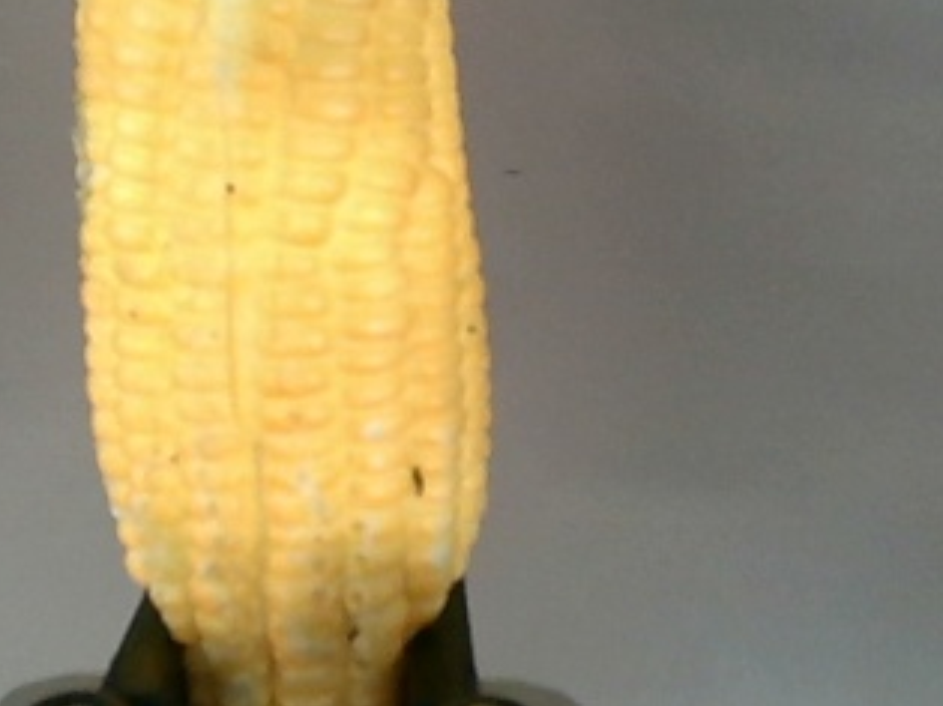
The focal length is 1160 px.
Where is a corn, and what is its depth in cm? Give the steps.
Location: (285, 351)
Endpoints: (91, 384), (486, 363)
Apparent span = √((486 − 91)² + (384 − 363)²) = 396 px
Physical span ≈ 4.3 cm
Depth = focal length × physical span / apparent span = 1160 × 4.3 / 396 = 12.6 cm
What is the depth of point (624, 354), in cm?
33.0
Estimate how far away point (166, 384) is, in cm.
11.8
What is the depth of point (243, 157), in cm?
11.2
